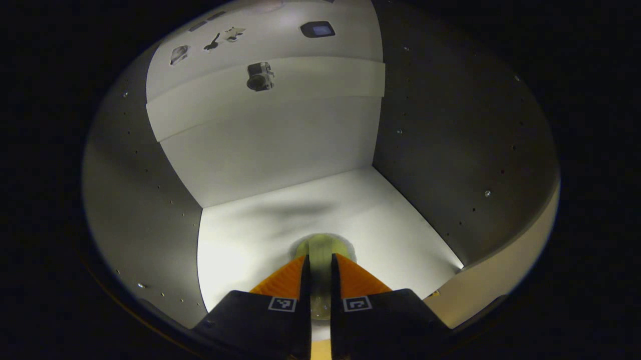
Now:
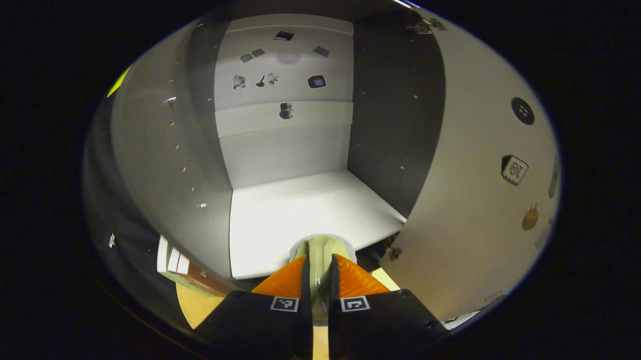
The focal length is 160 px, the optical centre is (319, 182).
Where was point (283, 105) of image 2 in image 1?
[254, 67]
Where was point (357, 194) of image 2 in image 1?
[392, 221]
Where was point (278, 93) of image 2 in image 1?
[243, 52]
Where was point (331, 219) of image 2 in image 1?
hidden
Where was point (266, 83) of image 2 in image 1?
[221, 41]
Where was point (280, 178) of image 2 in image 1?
[267, 189]
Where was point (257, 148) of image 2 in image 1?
[220, 148]
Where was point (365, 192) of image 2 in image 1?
[404, 215]
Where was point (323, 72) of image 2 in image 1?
[328, 18]
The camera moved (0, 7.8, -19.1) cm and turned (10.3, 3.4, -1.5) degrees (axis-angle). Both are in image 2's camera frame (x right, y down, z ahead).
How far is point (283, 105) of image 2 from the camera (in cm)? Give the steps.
Match in image 1: (254, 67)
Lens distortion: too large to triangulate
Depth ≈ 36.5 cm
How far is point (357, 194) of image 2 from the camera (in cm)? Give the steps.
Match in image 1: (392, 221)
Lens distortion: too large to triangulate
Depth ≈ 41.3 cm
